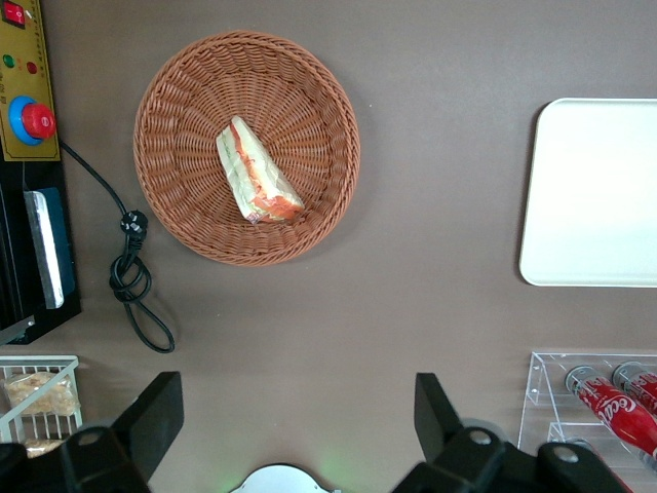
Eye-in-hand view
Question: Camera distance of the spot at (x=393, y=261)? (in inches) Leave out the unit.
Answer: 23.4

Question: Work out how far the spot at (x=570, y=245) is from the camera's viewpoint. (in inches) Leave out the unit.
Answer: 22.9

Question: quick q: the spot at (x=490, y=153) under 9.2 inches from the cam? Answer yes or no.
Answer: no

Question: Guess how far the spot at (x=336, y=36) is from the lens. (in inches) Leave out the unit.
Answer: 20.7

Question: How much distance separates the camera from the spot at (x=56, y=323)? (in inches) Leave out the unit.
Answer: 22.0

Question: What's the depth of the spot at (x=339, y=425) in this frame? (in inches) Leave out the unit.
Answer: 26.0

